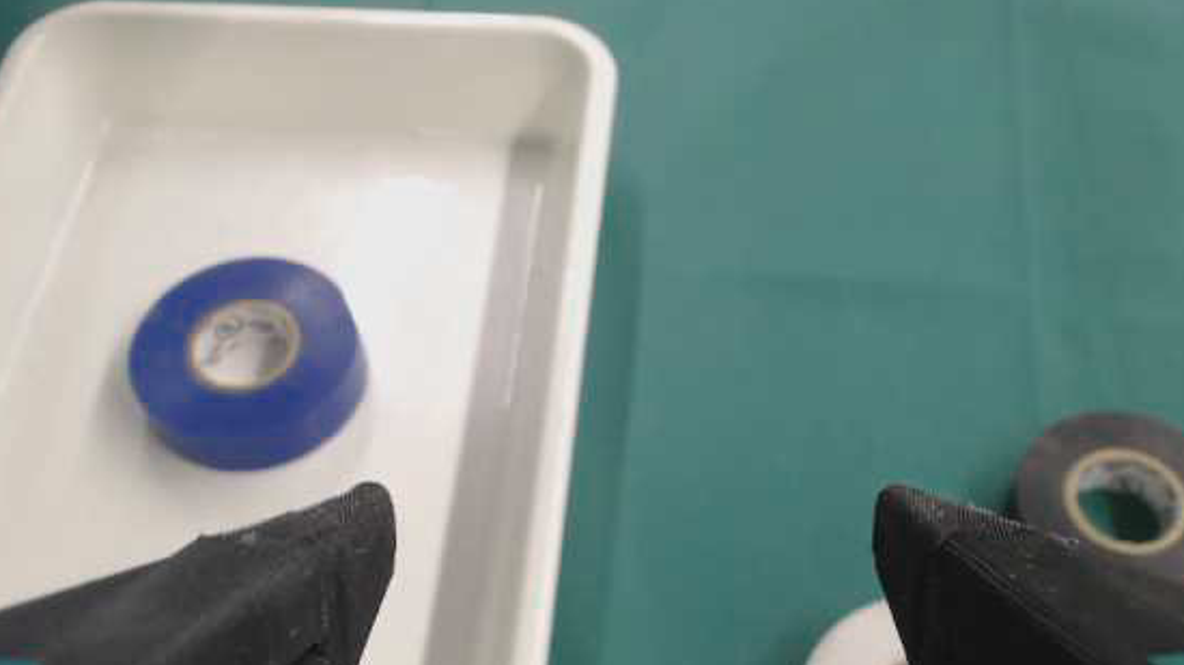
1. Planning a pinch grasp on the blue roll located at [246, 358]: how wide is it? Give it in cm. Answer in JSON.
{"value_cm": 7.3}
